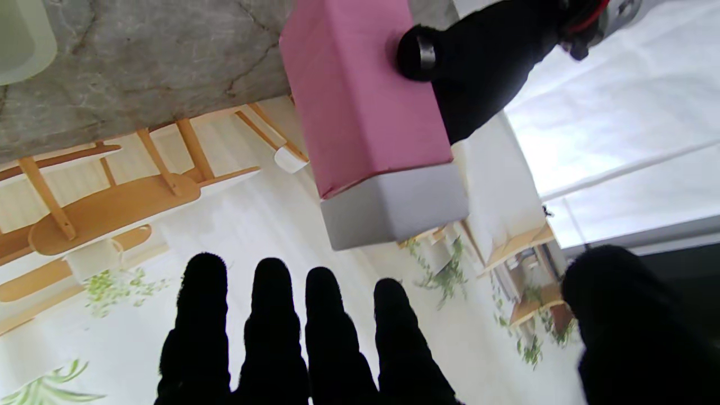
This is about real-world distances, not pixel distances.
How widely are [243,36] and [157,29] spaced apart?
0.295 feet

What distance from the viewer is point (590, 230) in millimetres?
1682

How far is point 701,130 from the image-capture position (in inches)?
51.88

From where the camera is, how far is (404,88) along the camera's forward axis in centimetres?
14.5

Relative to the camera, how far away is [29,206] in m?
0.33

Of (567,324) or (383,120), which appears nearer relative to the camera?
(383,120)

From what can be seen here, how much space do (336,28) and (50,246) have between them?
15.34 inches

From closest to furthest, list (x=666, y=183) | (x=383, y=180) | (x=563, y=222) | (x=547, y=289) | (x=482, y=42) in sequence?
(x=383, y=180) → (x=482, y=42) → (x=547, y=289) → (x=666, y=183) → (x=563, y=222)

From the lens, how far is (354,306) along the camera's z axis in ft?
1.42

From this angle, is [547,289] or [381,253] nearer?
[381,253]

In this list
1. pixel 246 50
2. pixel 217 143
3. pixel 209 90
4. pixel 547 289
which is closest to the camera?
pixel 246 50

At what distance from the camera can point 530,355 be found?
0.68 m

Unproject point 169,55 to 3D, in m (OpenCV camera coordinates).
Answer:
(-0.183, -0.149, 0.304)

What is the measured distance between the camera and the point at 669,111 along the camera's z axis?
136.0 cm

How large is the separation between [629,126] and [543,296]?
1169 millimetres

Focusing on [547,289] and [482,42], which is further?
[547,289]

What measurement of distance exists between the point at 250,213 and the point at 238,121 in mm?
164

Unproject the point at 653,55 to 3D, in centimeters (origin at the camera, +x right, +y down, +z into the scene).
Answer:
(133.2, -66.1, 133.2)

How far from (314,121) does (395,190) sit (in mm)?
58

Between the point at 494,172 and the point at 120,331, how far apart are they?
0.85m

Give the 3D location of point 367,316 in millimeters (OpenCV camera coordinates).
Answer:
(20, 158, 433)

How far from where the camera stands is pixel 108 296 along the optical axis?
1.072 ft

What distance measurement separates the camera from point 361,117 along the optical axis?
13.0 cm
